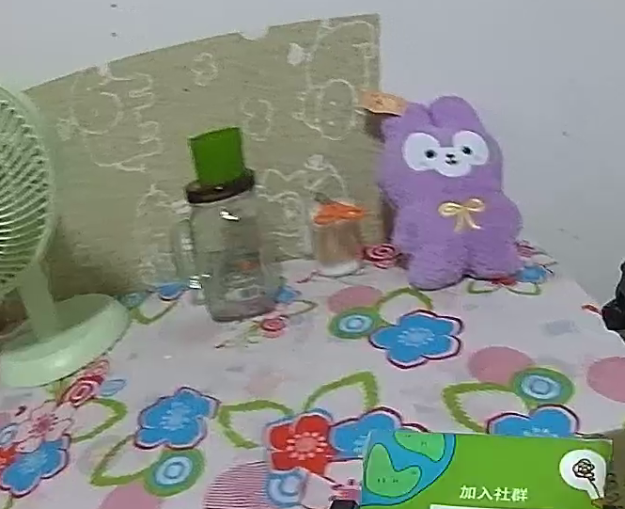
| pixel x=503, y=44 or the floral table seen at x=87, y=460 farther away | pixel x=503, y=44 |
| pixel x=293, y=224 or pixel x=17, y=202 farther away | pixel x=293, y=224 |
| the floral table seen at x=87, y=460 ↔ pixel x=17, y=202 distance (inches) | 8.9 |
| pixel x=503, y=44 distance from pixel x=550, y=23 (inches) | 2.6 |
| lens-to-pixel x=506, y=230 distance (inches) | 22.7 |
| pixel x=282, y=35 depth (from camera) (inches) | 24.9 |
